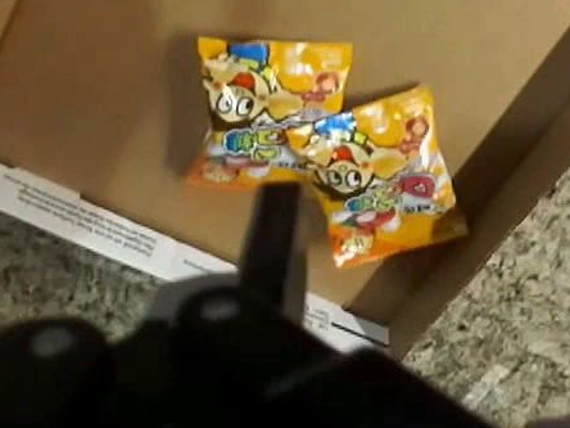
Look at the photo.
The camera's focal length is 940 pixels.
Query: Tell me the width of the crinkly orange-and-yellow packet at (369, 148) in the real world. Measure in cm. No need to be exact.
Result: 8 cm
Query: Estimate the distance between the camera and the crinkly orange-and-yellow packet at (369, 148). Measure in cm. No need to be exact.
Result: 58 cm
